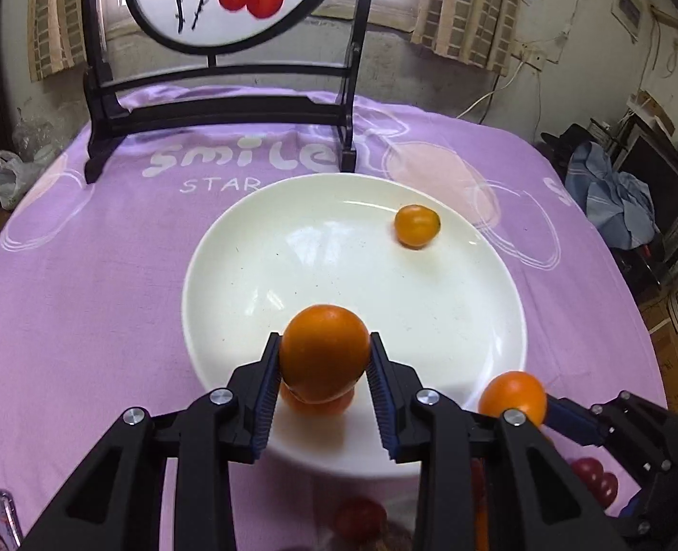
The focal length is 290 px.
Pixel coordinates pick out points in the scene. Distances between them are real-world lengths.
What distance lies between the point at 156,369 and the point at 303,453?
0.385ft

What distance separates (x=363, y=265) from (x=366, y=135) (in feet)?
0.786

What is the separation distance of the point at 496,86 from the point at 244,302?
3.804 feet

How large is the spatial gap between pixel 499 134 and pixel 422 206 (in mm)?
399

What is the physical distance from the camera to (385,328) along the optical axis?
21.5 centimetres

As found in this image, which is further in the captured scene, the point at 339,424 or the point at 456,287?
the point at 456,287

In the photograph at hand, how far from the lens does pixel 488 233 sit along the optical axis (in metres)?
0.299

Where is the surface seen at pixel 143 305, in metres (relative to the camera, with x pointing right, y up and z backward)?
(-0.152, -0.025, -0.192)

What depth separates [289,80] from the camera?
31.93 inches

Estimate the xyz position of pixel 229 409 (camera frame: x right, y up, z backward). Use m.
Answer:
(-0.031, -0.038, -0.073)

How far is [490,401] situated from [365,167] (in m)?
0.295

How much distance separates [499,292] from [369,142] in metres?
0.267

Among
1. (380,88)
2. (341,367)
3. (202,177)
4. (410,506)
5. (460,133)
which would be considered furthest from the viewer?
(380,88)

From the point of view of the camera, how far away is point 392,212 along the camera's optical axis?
0.913ft

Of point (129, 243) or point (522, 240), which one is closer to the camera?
point (129, 243)

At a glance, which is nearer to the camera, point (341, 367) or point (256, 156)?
point (341, 367)

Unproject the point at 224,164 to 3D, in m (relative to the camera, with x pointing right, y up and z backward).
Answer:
(-0.129, 0.126, -0.299)

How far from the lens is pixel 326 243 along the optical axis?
253 mm

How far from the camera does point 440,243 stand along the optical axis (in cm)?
27.0

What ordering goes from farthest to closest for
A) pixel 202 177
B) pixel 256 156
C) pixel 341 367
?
pixel 256 156, pixel 202 177, pixel 341 367

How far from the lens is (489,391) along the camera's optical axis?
124 millimetres

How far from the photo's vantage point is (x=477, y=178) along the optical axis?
0.357m

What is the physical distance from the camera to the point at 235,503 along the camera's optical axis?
0.130 m
